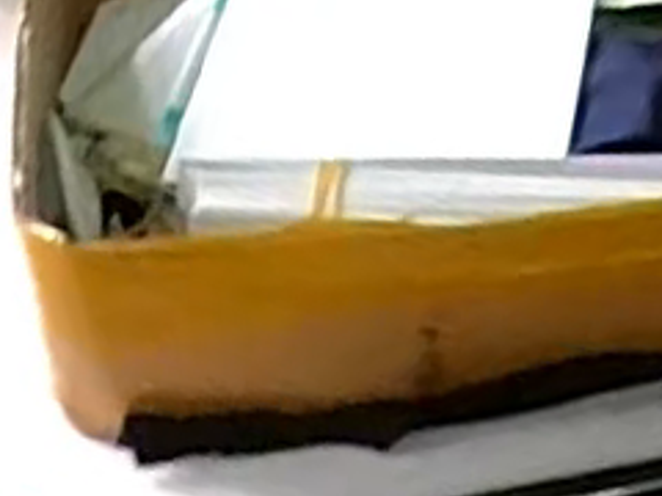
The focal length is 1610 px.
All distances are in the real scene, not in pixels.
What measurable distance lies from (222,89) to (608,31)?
164 millimetres

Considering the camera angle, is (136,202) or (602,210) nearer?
(602,210)

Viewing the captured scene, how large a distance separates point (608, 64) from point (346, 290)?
0.178 meters

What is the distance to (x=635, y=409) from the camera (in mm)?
579

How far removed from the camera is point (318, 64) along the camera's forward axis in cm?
68.4

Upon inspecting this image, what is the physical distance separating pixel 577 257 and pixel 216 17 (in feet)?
0.778

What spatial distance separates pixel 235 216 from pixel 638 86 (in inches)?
7.09

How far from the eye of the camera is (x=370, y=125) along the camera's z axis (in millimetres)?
662

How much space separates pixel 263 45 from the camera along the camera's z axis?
695 millimetres

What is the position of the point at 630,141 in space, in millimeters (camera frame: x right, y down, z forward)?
(116, -41, 624)

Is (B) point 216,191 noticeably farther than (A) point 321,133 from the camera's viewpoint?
No

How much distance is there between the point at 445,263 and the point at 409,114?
0.443 feet

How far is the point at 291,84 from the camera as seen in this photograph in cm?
67.9

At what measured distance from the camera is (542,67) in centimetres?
66.0

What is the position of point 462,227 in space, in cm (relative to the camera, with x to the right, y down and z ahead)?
(4.3, -0.7, 53.3)

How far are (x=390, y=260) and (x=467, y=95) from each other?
5.64 inches

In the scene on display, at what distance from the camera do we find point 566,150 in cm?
62.7

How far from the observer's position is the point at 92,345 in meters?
0.556

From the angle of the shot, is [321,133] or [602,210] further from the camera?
[321,133]

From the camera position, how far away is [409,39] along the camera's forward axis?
0.687 m

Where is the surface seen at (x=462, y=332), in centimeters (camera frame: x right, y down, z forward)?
(4.6, 3.0, 56.7)
